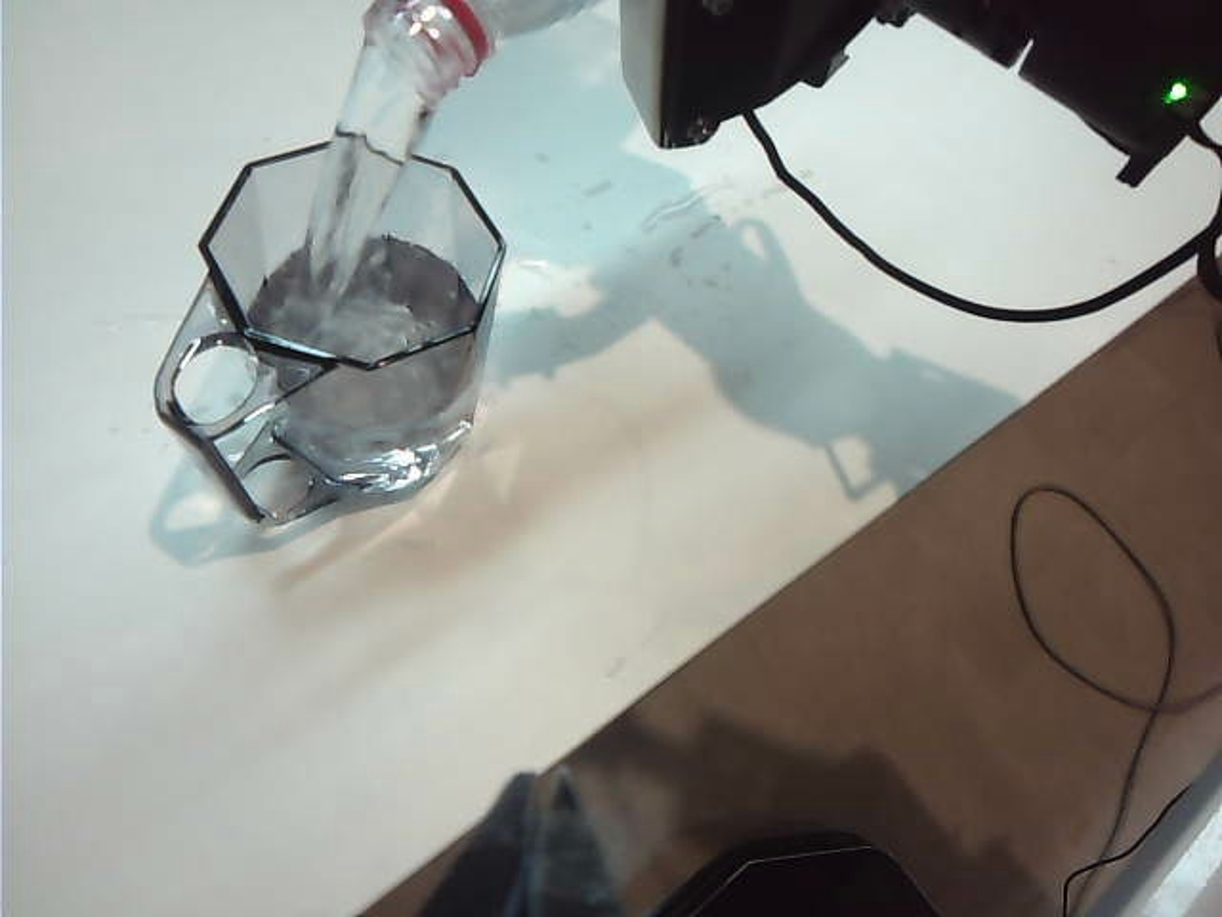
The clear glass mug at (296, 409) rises 10 centimeters from the table.
